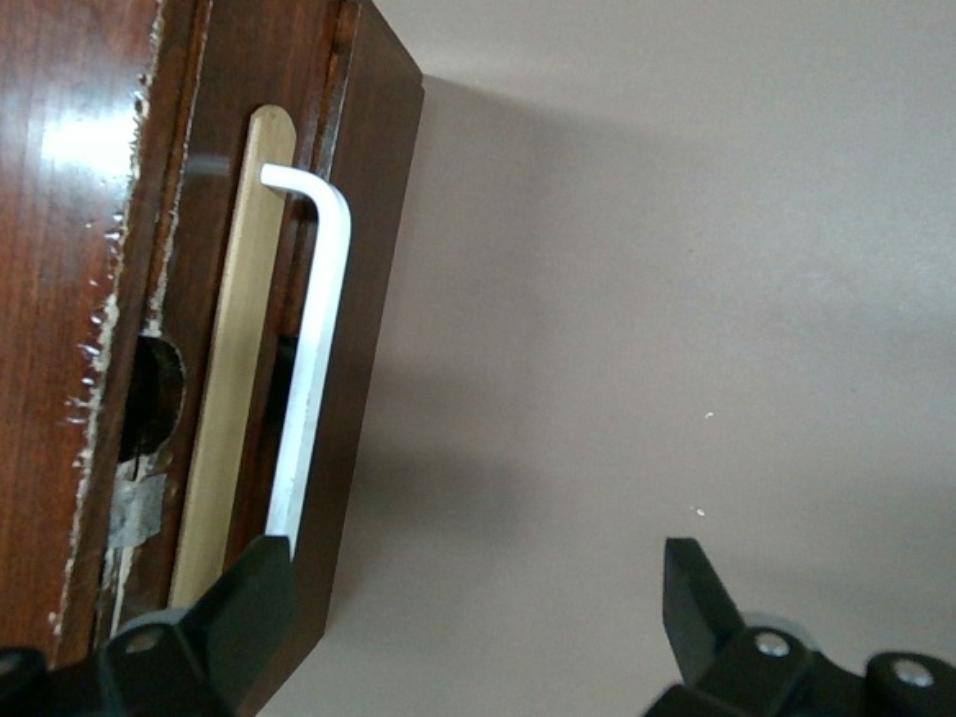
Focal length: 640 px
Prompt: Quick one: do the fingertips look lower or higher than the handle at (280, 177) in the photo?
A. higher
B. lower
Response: B

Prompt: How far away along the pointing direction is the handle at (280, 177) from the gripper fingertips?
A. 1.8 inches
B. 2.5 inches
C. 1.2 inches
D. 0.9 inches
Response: B

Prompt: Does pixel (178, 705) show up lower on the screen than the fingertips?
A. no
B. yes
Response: B

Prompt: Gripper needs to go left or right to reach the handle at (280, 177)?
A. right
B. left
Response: B

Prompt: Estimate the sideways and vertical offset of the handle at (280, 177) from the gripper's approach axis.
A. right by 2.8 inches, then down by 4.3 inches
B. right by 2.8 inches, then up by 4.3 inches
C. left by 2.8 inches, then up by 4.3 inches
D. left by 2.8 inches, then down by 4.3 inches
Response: C

